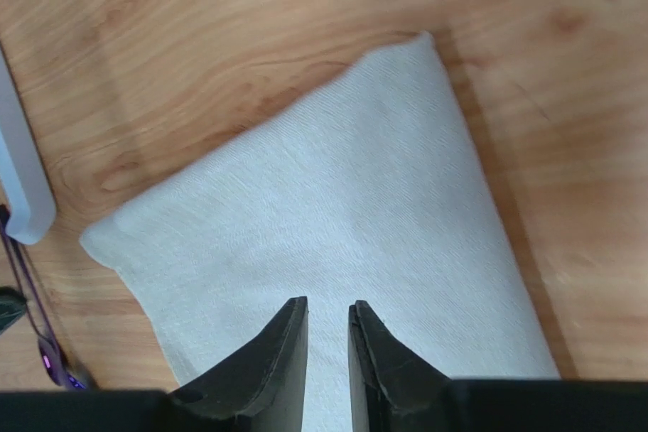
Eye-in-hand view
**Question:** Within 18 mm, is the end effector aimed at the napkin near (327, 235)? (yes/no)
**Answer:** no

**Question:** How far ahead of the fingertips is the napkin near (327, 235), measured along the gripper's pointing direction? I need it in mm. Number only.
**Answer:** 71

